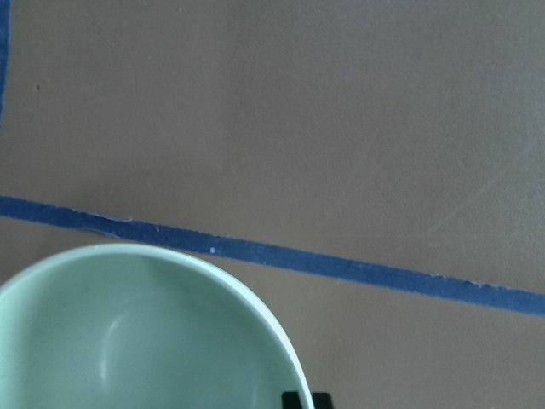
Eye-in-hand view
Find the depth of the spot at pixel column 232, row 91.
Roughly 6.8 in.
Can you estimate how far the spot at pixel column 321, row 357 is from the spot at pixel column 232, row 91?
Roughly 5.0 in.
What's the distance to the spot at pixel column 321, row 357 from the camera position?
Roughly 7.0 in.
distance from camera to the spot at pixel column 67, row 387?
Roughly 6.6 in.
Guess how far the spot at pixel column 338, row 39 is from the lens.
Roughly 6.7 in.
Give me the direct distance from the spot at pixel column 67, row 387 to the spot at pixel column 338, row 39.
Roughly 7.5 in.
